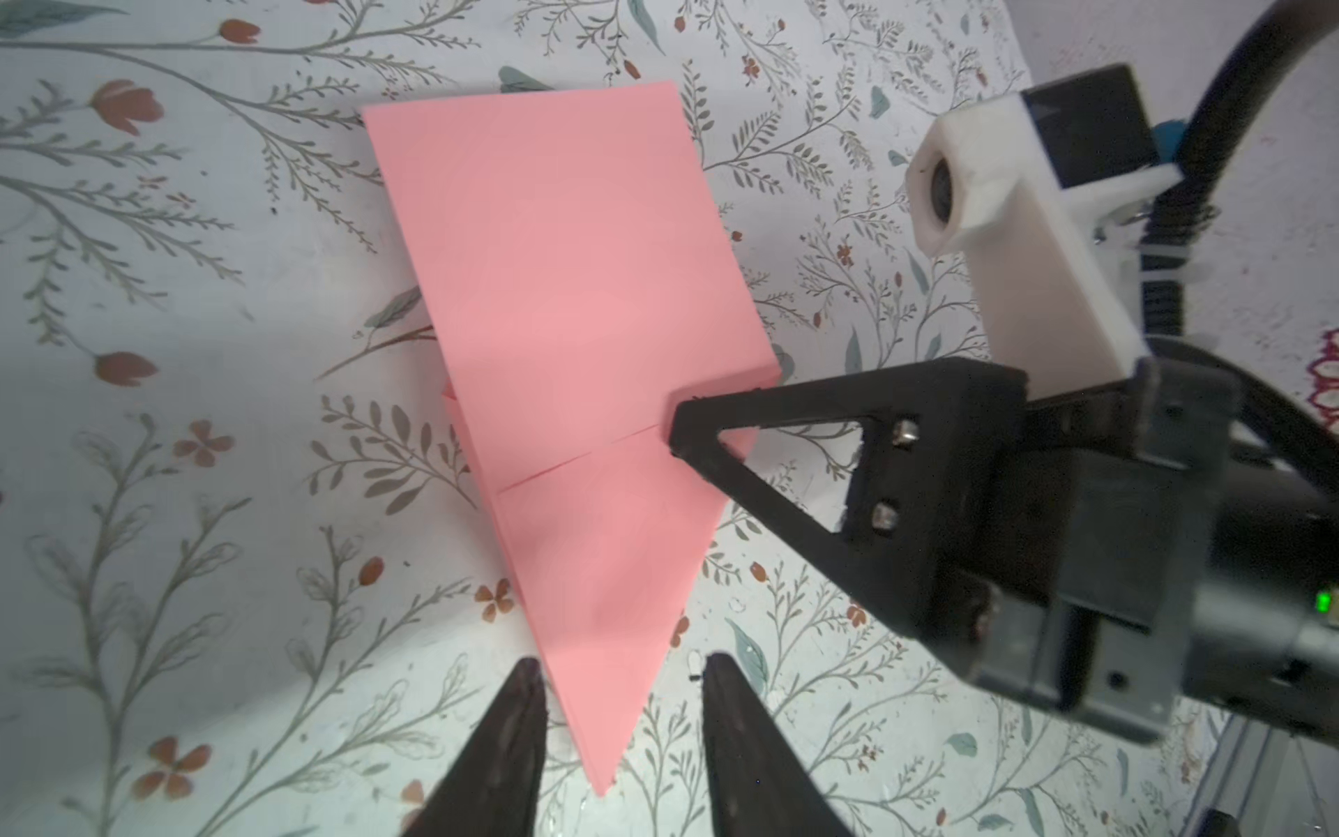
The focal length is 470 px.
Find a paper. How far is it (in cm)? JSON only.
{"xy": [588, 298], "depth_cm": 15.2}
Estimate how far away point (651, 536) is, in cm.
15.9
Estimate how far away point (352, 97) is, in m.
0.166
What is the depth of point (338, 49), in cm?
16.8
